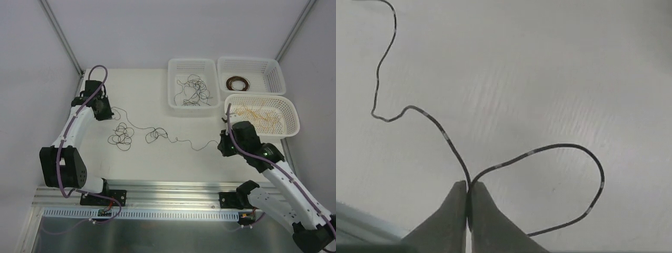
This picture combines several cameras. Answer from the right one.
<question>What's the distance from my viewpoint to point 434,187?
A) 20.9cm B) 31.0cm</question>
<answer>B)</answer>
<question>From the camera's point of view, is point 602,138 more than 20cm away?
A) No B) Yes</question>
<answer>B)</answer>
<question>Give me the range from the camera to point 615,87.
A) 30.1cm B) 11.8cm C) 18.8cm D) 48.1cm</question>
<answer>A)</answer>
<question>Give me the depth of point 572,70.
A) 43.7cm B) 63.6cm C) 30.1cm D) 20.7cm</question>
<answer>C)</answer>
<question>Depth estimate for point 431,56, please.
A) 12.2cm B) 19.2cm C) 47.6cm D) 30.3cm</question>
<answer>D)</answer>
